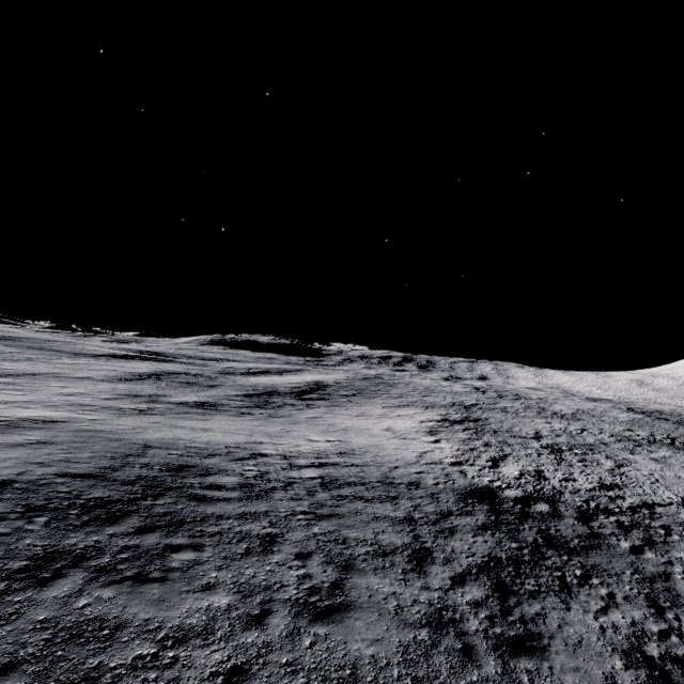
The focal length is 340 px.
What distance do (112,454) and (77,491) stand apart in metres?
3.47

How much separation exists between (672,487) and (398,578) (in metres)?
19.7

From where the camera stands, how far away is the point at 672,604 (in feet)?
30.4

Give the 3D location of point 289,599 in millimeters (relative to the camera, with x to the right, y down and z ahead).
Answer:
(-1131, 5493, 7309)

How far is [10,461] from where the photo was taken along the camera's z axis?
11180 millimetres

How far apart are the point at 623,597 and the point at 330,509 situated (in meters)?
8.53

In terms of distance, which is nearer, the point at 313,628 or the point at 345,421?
the point at 313,628

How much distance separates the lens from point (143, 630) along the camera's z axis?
233 inches

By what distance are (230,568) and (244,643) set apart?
7.05 ft

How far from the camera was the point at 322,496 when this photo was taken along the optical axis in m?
12.8

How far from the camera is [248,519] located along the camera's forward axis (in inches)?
404

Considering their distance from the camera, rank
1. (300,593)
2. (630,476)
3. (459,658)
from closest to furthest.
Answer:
(459,658) → (300,593) → (630,476)

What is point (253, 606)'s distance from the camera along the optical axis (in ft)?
22.7

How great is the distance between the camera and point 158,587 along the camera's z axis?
696 cm

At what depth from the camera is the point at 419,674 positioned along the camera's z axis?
19.9 ft

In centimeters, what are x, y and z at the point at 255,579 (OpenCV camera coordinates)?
(-194, 538, 773)

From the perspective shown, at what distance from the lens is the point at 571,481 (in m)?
18.4

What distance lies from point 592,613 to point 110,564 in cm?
1148

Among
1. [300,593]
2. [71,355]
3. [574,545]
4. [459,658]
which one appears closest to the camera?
[459,658]

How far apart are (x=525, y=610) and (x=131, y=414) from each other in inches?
822

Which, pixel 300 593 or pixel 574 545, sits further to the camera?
pixel 574 545

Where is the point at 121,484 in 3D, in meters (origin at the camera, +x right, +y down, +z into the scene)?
(-7.12, 4.61, 11.04)
